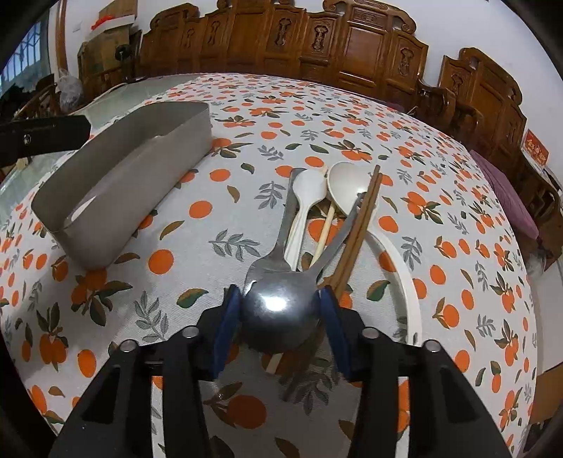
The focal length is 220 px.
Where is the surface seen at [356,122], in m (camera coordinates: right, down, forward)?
(0.138, -0.210, 0.337)

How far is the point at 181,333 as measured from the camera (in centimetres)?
7.4

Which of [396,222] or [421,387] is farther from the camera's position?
[396,222]

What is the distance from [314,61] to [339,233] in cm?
121.9

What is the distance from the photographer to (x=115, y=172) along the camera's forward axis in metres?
0.20

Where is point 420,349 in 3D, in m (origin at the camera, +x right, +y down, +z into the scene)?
(0.056, 0.044, 0.064)

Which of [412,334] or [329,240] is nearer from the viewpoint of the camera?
[412,334]

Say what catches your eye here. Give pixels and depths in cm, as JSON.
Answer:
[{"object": "pale chopstick", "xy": [327, 226], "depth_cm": 17.3}, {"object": "long curved white handle", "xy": [405, 275], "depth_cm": 13.9}, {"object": "tray", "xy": [116, 197], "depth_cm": 12.3}]

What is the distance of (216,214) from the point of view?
0.17 meters

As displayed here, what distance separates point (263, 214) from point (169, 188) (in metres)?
0.10

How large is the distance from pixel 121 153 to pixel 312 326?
294 mm

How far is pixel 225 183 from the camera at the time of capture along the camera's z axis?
0.20 meters

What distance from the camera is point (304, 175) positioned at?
0.619 ft

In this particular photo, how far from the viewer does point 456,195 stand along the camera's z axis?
24.2 centimetres

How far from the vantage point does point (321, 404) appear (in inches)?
3.78

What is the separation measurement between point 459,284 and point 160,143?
11.71 inches

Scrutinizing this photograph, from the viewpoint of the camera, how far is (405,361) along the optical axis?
0.202 feet

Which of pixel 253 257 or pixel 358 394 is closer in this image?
pixel 358 394
